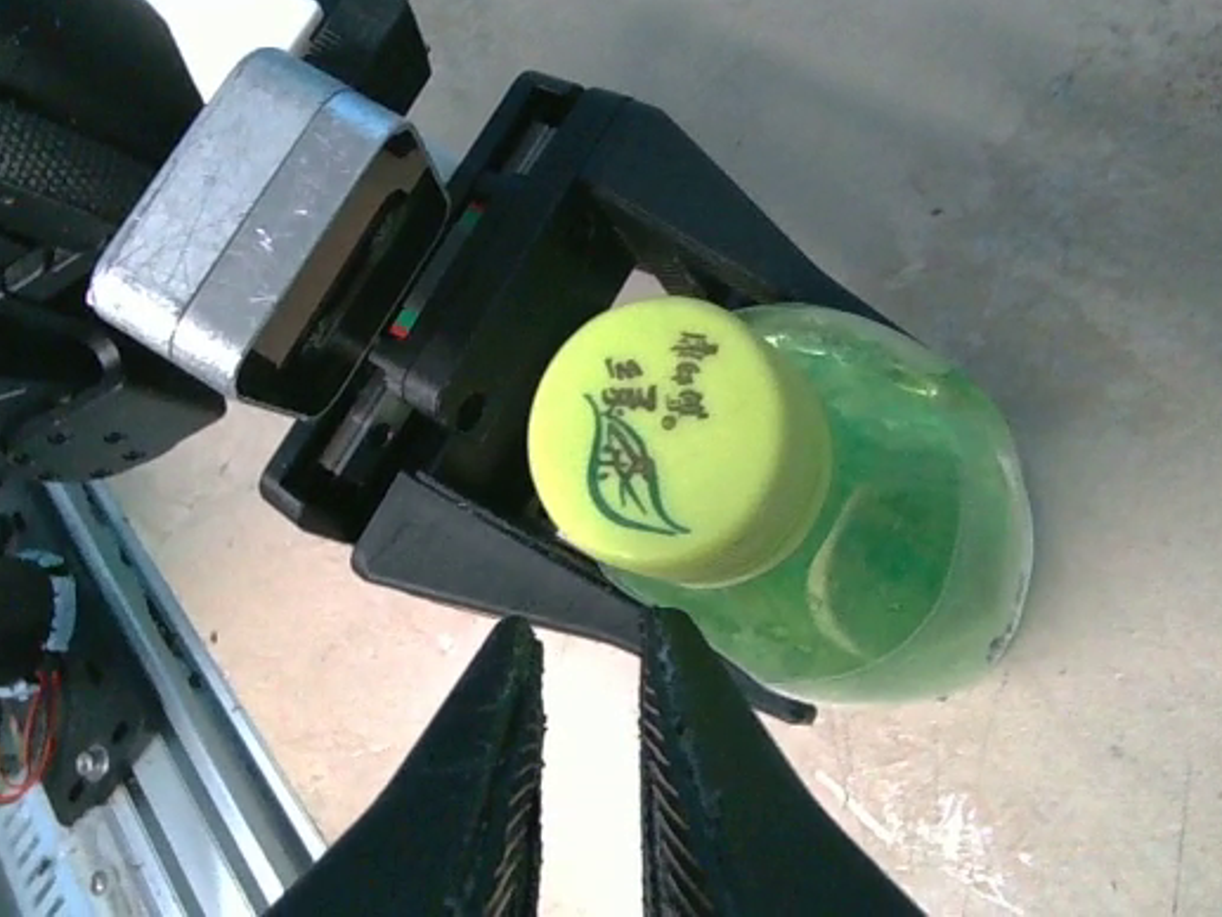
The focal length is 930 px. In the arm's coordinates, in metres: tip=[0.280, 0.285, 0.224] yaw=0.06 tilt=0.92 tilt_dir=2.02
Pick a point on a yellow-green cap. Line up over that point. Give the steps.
Yellow-green cap: pixel (679, 438)
Where the gripper would land: (756, 663)
Error right in the picture ≈ 0.008 m, after correcting for the viewing angle (in raw pixels, the point is left of the landing spot)
Error up in the picture ≈ 0.024 m
Picture right, in the arm's axes = (cos(yaw), sin(yaw)) = (cos(0.06), sin(0.06)) = (0.998, 0.060)
Picture up, in the arm's axes = (-sin(yaw), cos(yaw)) = (-0.060, 0.998)
Move = error right · picture right + error up · picture up = 0.008 · (0.998, 0.060) + 0.024 · (-0.060, 0.998) = (0.007, 0.024) m
New position = tip + move = (0.280, 0.285) + (0.007, 0.024) = (0.287, 0.309) m
Length of the move = √(0.007² + 0.024²) = 0.025 m
Lined up before the move (within 0.02 m)? 0.025 ≥ 0.02, so no
